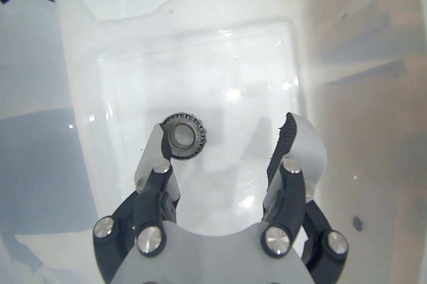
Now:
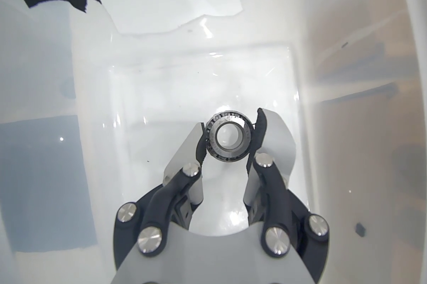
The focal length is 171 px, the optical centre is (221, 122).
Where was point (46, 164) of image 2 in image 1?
[49, 155]
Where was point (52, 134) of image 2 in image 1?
[50, 127]
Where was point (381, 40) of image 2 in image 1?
[385, 8]
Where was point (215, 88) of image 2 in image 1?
[207, 73]
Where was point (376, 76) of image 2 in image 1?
[380, 52]
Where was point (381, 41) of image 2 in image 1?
[386, 8]
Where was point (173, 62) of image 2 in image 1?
[162, 48]
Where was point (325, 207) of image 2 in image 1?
[326, 198]
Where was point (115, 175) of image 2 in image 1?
[112, 164]
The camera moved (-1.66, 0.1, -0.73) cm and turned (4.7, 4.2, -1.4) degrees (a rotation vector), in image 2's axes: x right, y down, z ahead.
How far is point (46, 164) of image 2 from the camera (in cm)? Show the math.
In image 1: (49, 155)
Lens distortion: too large to triangulate
Estimated depth ≈ 14.2 cm
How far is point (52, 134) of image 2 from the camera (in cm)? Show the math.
In image 1: (50, 127)
Lens distortion: too large to triangulate
Estimated depth ≈ 14.3 cm
